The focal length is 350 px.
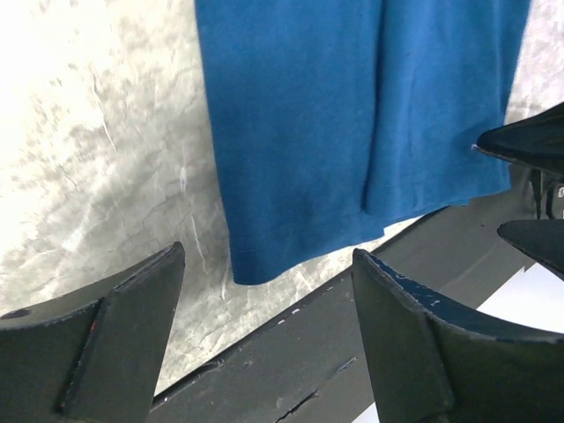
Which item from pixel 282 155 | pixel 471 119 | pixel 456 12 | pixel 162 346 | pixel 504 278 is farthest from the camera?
pixel 504 278

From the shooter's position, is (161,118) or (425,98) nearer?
(161,118)

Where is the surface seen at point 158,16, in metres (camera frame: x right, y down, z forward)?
(-0.049, -0.079, 0.137)

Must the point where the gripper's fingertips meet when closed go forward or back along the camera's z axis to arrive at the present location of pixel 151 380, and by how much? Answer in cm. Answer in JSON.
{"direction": "back", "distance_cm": 3.5}

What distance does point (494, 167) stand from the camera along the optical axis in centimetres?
25.3

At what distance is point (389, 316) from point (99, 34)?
0.143 m

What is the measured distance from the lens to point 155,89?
14.3cm

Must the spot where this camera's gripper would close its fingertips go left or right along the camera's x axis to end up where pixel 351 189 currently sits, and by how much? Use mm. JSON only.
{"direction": "right", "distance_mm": 45}

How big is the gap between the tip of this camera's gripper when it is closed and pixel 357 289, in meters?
0.040

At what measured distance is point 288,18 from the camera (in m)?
0.155

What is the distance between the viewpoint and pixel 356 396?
249 millimetres

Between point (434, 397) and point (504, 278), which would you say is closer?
point (434, 397)

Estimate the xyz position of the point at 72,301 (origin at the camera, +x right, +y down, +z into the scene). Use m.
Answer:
(-0.051, 0.022, 0.084)

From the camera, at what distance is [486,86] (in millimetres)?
227

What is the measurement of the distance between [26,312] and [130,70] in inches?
3.96

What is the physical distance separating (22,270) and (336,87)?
0.162 meters

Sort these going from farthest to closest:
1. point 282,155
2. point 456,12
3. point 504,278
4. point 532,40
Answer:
point 504,278 > point 532,40 > point 456,12 > point 282,155

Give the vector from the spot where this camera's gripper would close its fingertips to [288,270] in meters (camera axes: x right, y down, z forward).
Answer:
(0.010, 0.015, 0.051)

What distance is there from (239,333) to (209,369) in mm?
25

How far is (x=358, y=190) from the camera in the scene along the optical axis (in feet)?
0.640

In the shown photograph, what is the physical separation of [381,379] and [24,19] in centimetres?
16.9

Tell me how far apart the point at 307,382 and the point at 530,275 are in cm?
27.0

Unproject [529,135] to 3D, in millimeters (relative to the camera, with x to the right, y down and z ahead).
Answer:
(133, -42, 182)

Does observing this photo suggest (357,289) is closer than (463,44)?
Yes

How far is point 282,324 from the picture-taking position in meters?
0.206

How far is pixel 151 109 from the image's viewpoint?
145 mm

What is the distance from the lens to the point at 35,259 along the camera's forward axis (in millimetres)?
137
